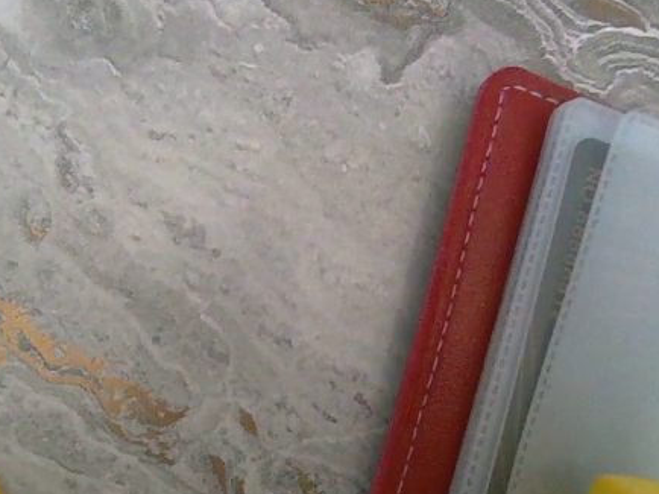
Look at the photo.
What's the depth of the point at <293, 257> in this frame, in centimeters?
approximately 10.0 cm

What's the distance from my viewpoint to the point at <606, 373>, in centimeters?
approximately 10.1 cm

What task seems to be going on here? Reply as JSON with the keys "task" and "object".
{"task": "handling or reaching for an open holder", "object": "card holder with plastic sleeves"}

camera to the card holder at pixel <439, 374> distance pls
Give it in centimeters.
approximately 9.8 cm

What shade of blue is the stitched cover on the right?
It isn't blue; it's red.

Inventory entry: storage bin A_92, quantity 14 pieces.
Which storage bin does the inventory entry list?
The entry lists storage bin A_92.

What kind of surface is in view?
It is a grey, stone-patterned surface with pale veins and some orange-brown streaks.

